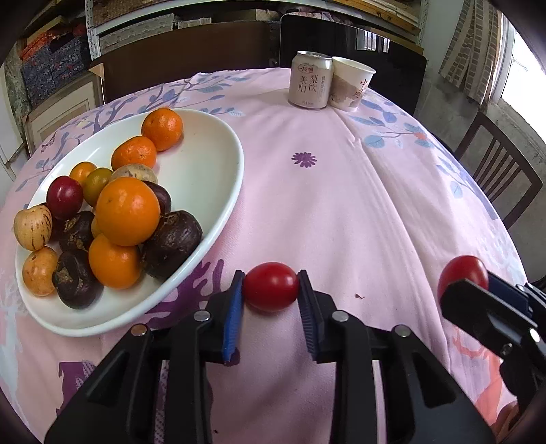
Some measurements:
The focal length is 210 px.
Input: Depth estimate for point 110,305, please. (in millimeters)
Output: 102 millimeters
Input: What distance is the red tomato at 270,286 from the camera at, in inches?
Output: 4.2 inches
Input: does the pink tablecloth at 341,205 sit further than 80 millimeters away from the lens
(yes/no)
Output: yes
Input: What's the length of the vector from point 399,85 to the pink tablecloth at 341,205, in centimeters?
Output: 130.6 centimeters
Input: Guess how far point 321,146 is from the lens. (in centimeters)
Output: 22.4 centimeters
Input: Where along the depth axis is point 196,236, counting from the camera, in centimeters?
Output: 10.9 centimeters
